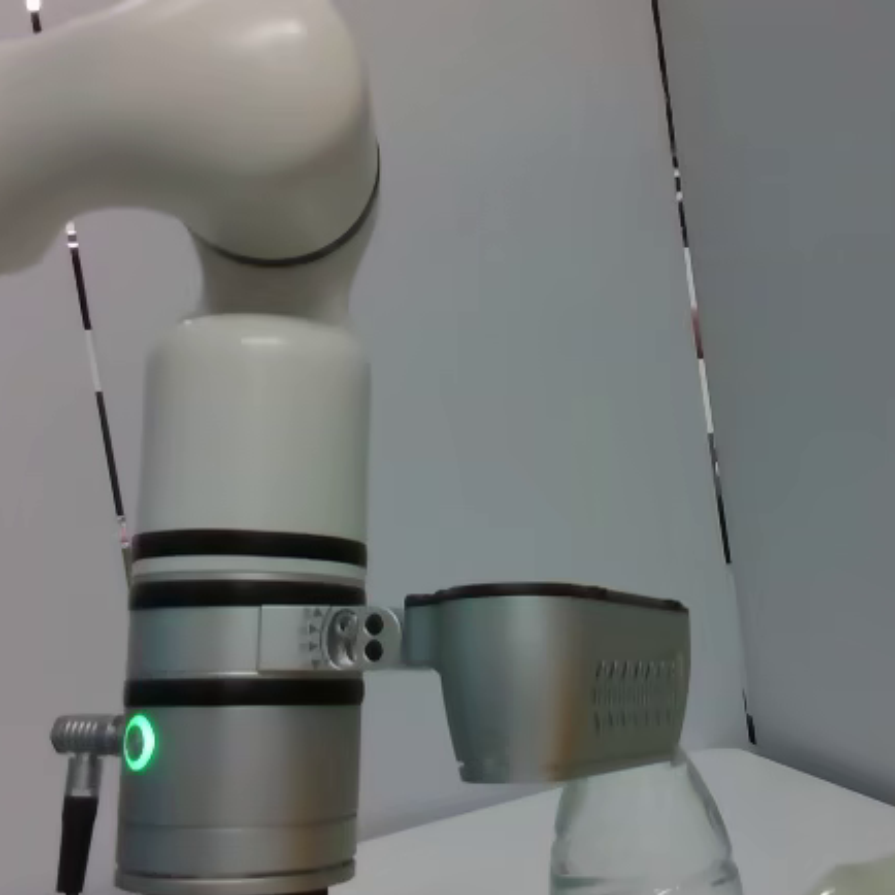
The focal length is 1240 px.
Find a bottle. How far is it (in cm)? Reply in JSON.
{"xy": [648, 889], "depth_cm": 36.6}
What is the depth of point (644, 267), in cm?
87.9
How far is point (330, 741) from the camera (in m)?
0.316
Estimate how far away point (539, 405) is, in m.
0.853
